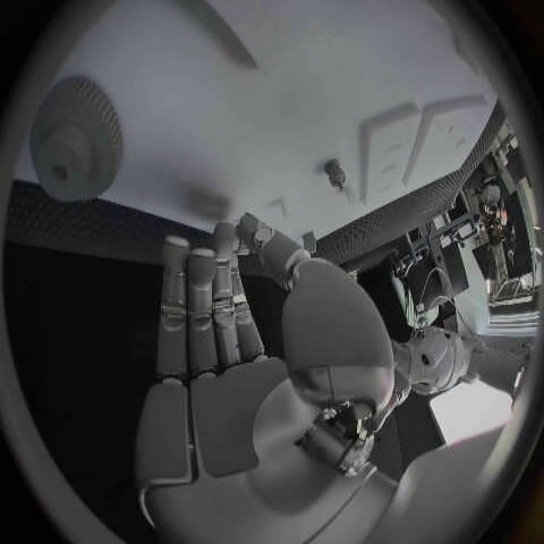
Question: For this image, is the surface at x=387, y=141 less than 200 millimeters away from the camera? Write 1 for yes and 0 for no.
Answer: 1

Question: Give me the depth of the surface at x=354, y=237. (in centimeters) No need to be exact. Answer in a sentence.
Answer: The estimated depth of the surface at x=354, y=237 from the camera is 33 centimeters.

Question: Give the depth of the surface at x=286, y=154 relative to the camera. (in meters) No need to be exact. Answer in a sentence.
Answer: From where the picture was taken, the surface at x=286, y=154 is about 0.10 meters away.

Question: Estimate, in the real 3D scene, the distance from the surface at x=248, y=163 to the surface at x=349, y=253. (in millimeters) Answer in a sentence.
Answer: The Euclidean distance from the surface at x=248, y=163 to the surface at x=349, y=253 measures 480 millimeters.

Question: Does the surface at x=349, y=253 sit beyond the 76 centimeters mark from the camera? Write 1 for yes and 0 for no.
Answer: 0

